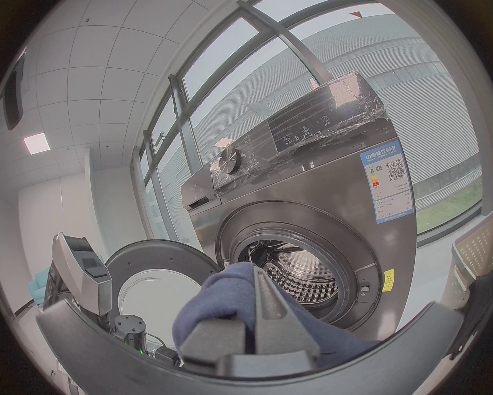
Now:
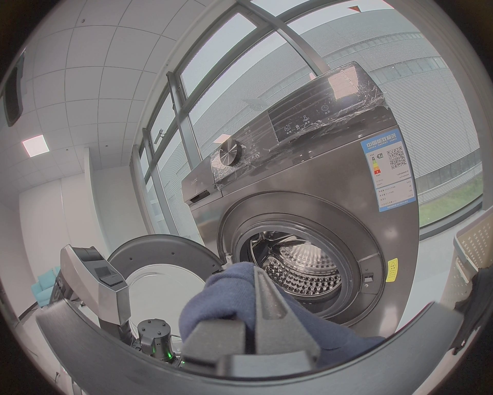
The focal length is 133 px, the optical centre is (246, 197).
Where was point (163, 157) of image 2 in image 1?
[164, 160]
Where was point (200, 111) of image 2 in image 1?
[201, 115]
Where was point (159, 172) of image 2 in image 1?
[159, 174]
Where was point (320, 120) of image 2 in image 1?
[320, 131]
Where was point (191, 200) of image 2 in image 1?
[190, 206]
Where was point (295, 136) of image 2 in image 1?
[294, 147]
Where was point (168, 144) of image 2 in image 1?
[169, 147]
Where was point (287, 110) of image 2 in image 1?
[287, 120]
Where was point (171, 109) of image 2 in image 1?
[172, 112]
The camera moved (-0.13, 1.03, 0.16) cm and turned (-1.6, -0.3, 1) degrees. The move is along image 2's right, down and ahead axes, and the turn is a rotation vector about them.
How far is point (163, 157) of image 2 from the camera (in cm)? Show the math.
In image 1: (164, 160)
Lens distortion: too large to triangulate
Depth by eye ~ 208.4 cm
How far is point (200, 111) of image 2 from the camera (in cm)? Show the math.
In image 1: (201, 115)
Lens distortion: too large to triangulate
Depth by eye ~ 139.1 cm
